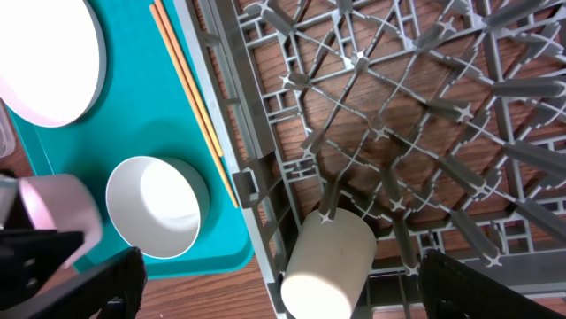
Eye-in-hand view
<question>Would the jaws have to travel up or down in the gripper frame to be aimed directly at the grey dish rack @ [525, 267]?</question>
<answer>down</answer>
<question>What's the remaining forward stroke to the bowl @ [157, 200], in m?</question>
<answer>0.231</answer>
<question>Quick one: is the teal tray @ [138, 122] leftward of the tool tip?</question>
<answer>Yes</answer>
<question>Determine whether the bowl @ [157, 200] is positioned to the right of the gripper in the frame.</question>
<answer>No</answer>
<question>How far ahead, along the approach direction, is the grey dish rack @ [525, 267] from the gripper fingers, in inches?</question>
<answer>4.6</answer>
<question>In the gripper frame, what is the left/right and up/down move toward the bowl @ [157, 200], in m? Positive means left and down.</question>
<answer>0.155, 0.126</answer>
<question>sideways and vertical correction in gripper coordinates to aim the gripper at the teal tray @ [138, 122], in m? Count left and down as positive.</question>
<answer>0.175, 0.034</answer>
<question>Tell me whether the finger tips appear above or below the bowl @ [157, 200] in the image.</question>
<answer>Below</answer>
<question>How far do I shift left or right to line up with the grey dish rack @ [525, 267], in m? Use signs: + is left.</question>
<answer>-0.213</answer>
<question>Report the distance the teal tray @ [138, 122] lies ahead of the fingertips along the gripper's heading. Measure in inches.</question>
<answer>10.3</answer>
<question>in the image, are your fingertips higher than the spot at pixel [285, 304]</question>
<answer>Yes</answer>
